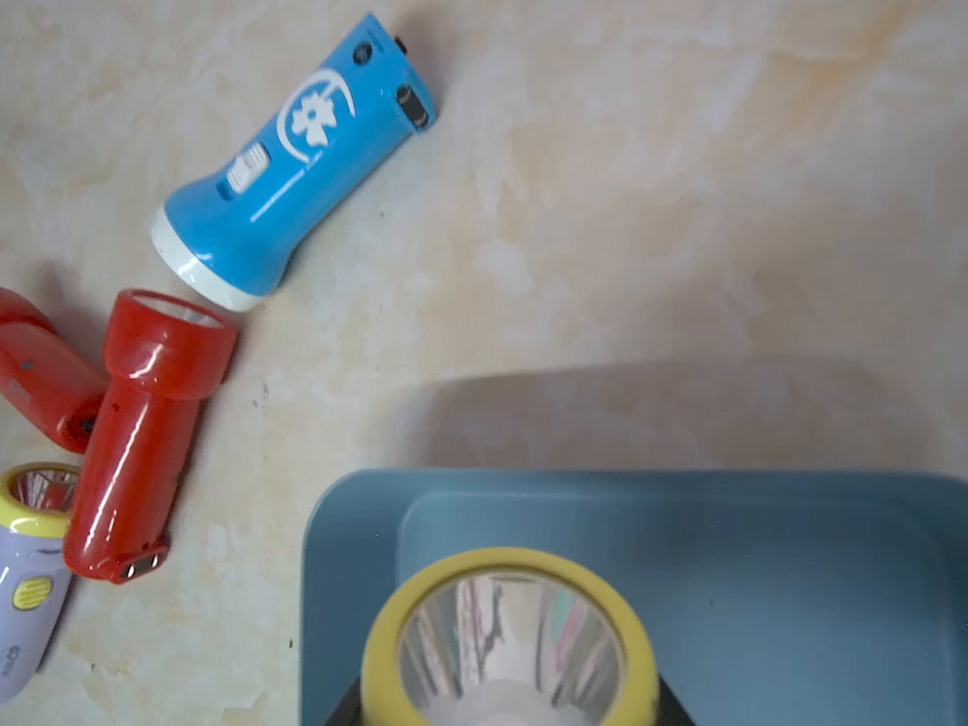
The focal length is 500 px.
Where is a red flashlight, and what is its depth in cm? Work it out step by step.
Position in the image: (170, 342)
Opposite edges: (92, 577), (182, 301)
Size in the image = √((182 - 92)² + (577 - 301)²) = 290 px
Actual size ≈ 12.3 cm
Depth = focal length · actual size / size in the image = 500 · 12.3 / 290 = 21.2 cm
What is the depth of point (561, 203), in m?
0.184
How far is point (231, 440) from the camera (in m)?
0.240
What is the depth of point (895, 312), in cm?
14.1
